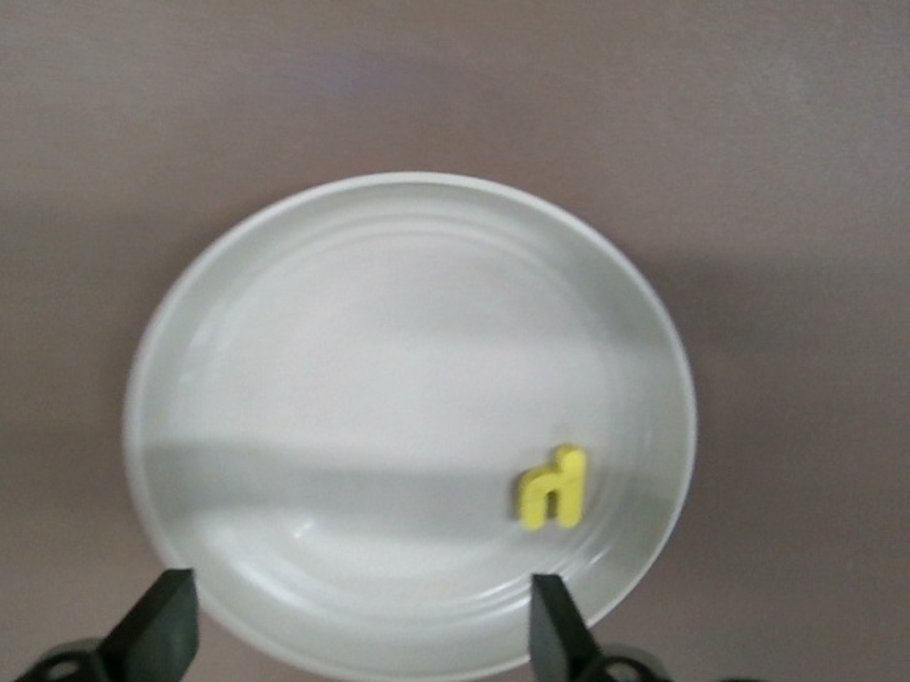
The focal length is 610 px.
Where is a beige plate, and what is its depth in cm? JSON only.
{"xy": [375, 351], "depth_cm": 22.4}
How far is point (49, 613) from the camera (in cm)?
26.6
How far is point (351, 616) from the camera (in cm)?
25.5
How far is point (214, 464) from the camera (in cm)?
23.4
